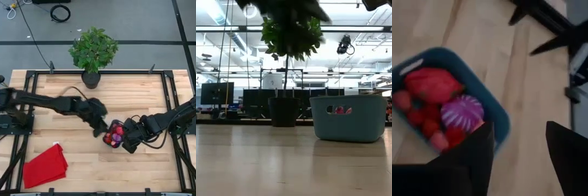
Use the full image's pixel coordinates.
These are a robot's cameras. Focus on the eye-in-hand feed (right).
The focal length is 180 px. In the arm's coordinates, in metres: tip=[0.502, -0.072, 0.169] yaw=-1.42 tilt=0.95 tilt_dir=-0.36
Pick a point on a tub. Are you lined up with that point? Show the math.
Tub: at (491, 111)
Spot straight below the gripper: (439, 158)
Gap right in the image ~ 0.055 m
Gap up in the image ~ 0.069 m
Image right, in the arm's axes = (cos(yaw), sin(yaw)) = (cos(-1.42), sin(-1.42)) = (0.150, -0.989)
Image up, in the arm's axes = (-sin(yaw), cos(yaw)) = (0.989, 0.150)
Move = gap right * image right + gap up * image up = 0.055 * (0.150, -0.989) + 0.069 * (0.989, 0.150) = (0.076, -0.044) m
New position = tip + move = (0.502, -0.072) + (0.076, -0.044) = (0.578, -0.116) m
Distance to move = sqrt(0.076**2 + (-0.044)**2) = 0.088 m
Lined up (within 0.02 m)? 0.088 >= 0.02, so no
